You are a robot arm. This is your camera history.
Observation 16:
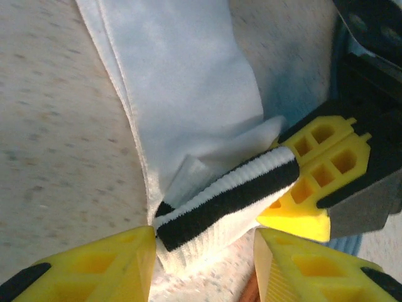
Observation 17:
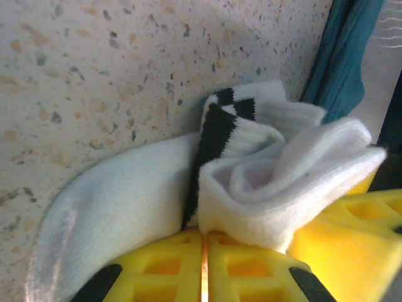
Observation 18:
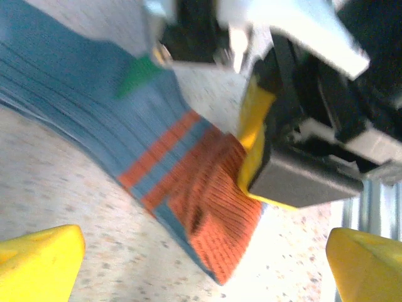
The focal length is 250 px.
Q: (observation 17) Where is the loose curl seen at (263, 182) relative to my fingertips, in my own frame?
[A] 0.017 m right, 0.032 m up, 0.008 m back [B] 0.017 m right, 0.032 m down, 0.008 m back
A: [A] 0.017 m right, 0.032 m up, 0.008 m back
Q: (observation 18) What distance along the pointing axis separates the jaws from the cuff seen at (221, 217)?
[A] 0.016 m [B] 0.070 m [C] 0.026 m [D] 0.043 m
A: [D] 0.043 m
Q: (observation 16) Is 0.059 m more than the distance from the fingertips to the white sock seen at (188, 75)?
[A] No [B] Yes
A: [A] No
